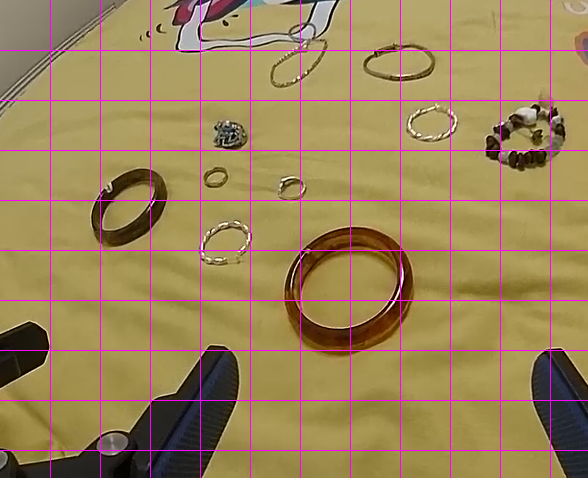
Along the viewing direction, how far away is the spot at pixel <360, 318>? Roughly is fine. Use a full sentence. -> Along the camera's viewing axis, the spot at pixel <360, 318> is 10 inches out.
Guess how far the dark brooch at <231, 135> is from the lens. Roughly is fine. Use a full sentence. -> The camera sees the dark brooch at <231, 135> at a depth of 15 inches.
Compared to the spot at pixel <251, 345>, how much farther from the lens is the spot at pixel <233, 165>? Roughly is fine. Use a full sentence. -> Taking the spot at pixel <251, 345> as the reference, the spot at pixel <233, 165> is farther away by 4 inches.
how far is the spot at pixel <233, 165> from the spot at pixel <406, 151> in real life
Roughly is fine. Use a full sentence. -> The spot at pixel <233, 165> lies at a distance from the spot at pixel <406, 151> of about 5 inches.
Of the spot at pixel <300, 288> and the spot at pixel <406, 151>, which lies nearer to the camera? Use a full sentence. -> Looking at the spot at pixel <300, 288> and the spot at pixel <406, 151>, what sits nearer the lens is the spot at pixel <300, 288>.
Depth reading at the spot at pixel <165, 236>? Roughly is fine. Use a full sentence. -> The estimated depth of the spot at pixel <165, 236> from the camera is 13 inches.
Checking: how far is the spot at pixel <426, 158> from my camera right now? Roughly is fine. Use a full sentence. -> In this image, the depth of the spot at pixel <426, 158> is roughly 12 inches.
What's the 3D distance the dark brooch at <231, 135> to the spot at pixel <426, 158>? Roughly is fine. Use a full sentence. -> Measured point to point, the dark brooch at <231, 135> and the spot at pixel <426, 158> are 7 inches apart.
